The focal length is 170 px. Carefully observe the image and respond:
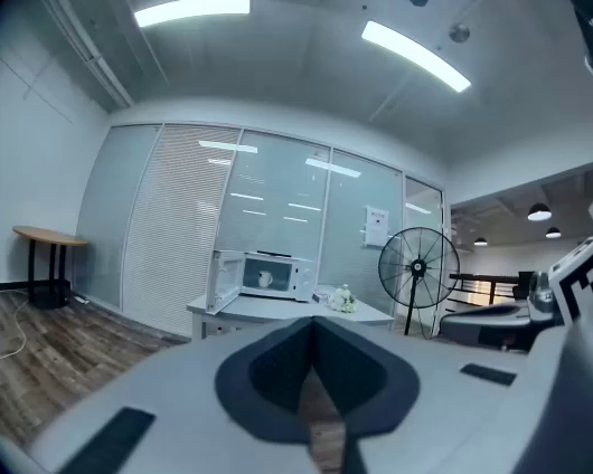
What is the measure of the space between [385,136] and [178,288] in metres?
3.191

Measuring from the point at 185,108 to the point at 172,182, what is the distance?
106.2cm

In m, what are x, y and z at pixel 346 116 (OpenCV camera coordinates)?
(0.652, -1.644, 1.944)

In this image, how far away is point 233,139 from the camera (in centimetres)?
172.6

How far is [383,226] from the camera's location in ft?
6.133

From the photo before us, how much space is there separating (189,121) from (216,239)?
5.005 feet

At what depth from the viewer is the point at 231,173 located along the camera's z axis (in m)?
1.684

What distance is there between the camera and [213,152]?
1680 millimetres

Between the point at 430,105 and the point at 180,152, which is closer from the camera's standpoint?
the point at 180,152

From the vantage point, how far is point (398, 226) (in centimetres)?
190.7

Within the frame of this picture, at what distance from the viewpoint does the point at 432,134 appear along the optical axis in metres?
2.183

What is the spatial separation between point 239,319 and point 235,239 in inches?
43.23

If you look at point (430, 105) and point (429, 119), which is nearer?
point (430, 105)

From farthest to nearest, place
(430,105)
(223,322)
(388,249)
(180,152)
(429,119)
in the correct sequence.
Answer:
(429,119)
(430,105)
(180,152)
(388,249)
(223,322)

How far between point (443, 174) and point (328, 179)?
2155mm

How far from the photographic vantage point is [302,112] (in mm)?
1867

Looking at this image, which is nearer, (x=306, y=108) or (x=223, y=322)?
(x=223, y=322)

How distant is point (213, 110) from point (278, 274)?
7.073ft

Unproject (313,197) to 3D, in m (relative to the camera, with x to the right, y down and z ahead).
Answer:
(0.184, -0.430, 1.782)

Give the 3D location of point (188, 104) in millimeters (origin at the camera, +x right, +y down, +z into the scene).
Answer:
(-1440, -1716, 1675)

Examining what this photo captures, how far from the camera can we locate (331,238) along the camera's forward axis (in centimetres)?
176.6

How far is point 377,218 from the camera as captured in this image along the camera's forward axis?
6.125ft

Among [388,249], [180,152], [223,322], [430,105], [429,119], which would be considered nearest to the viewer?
[223,322]
